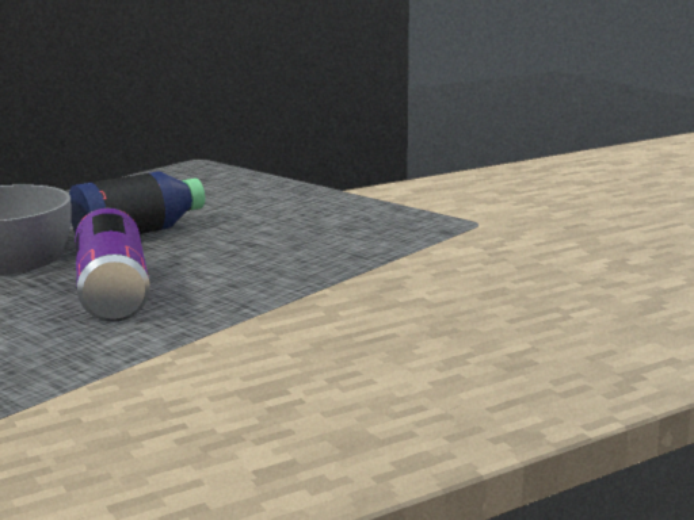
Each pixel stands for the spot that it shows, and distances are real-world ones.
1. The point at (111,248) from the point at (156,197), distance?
19 centimetres.
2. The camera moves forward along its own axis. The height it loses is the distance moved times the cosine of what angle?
71°.
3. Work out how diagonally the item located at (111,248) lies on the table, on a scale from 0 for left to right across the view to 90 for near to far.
76°.
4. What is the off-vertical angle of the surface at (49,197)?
3°.
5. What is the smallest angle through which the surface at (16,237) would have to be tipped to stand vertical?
6°.
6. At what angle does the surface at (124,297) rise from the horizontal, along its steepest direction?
90°.
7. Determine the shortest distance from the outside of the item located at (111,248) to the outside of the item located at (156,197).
4 centimetres.
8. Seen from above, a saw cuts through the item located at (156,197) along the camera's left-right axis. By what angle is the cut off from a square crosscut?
54°.
